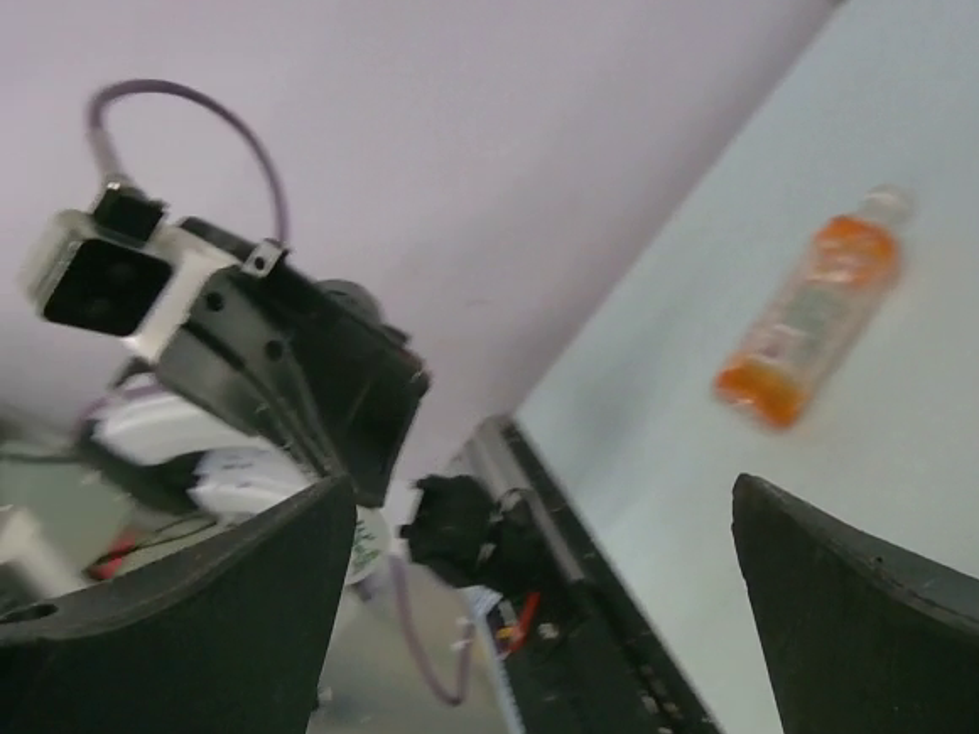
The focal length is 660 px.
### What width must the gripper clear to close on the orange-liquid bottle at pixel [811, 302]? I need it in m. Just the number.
0.073

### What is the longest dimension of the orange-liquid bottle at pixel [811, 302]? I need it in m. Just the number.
0.218

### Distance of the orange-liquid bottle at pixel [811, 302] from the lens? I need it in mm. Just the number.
503

